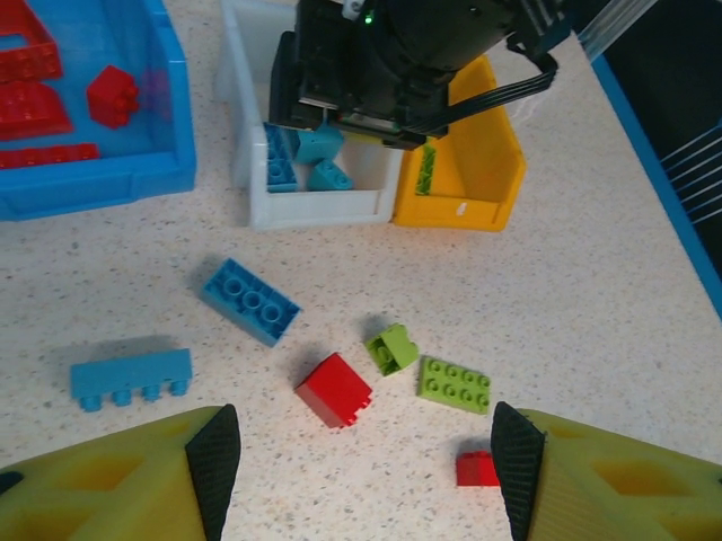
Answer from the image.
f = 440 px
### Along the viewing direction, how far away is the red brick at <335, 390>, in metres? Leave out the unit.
0.296

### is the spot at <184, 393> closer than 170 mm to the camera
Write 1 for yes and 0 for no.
0

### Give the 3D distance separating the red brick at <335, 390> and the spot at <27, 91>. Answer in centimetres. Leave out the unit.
29.8

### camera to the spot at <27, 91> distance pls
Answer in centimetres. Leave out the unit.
30.3

